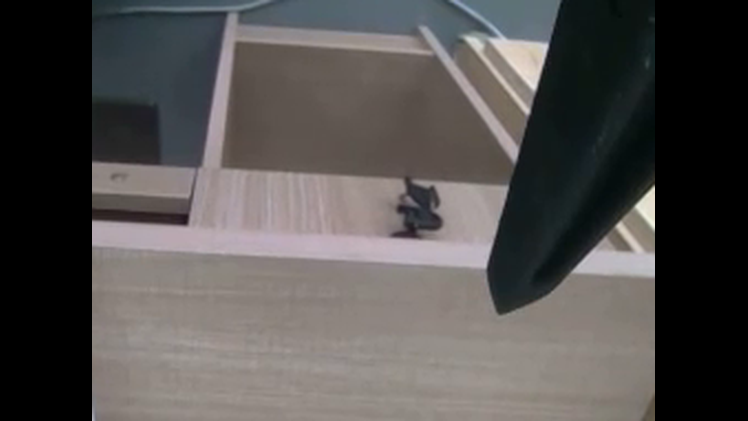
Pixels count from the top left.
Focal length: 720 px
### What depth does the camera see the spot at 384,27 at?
1.075 metres or so.

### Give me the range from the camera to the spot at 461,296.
Approximately 0.448 metres.

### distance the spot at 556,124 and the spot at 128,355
~0.400 metres

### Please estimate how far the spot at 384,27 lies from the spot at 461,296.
Approximately 0.702 metres.

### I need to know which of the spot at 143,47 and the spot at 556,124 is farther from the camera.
The spot at 143,47 is further away.

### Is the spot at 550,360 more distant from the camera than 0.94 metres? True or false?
False.

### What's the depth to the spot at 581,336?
It's 0.473 metres away.

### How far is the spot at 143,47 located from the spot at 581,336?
0.797 metres

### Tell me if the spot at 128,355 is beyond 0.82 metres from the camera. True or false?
False.

